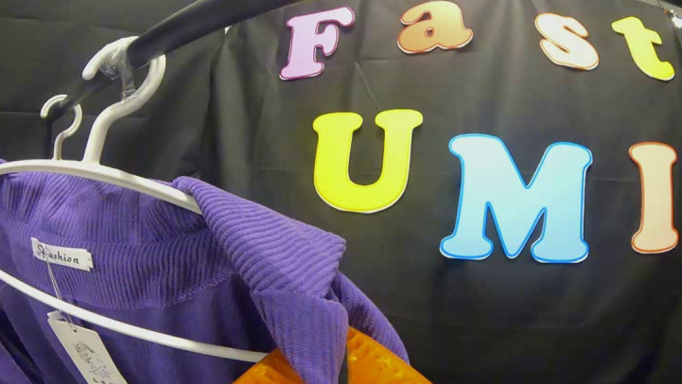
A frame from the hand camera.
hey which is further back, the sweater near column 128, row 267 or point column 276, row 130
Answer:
point column 276, row 130
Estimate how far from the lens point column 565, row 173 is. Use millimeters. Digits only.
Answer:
550
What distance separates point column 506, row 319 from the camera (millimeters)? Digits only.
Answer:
565
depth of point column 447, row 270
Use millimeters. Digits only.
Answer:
640
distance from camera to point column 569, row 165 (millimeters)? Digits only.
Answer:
547
